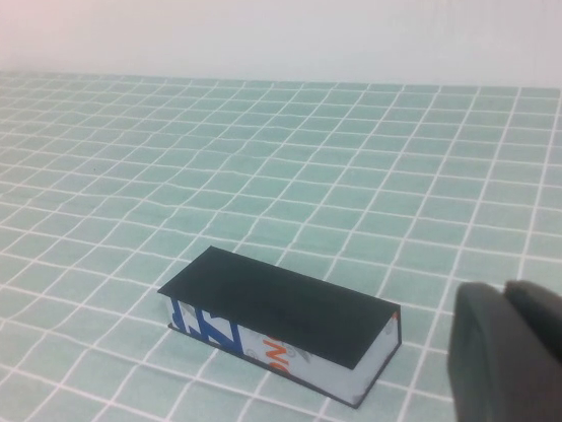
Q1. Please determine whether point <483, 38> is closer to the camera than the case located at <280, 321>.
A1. nope

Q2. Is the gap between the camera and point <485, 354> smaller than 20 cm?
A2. yep

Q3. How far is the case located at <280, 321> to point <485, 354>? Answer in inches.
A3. 13.3

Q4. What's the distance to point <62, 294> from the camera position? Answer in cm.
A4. 53.7

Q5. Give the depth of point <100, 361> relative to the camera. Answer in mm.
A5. 462

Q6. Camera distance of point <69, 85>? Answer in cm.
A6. 101.5

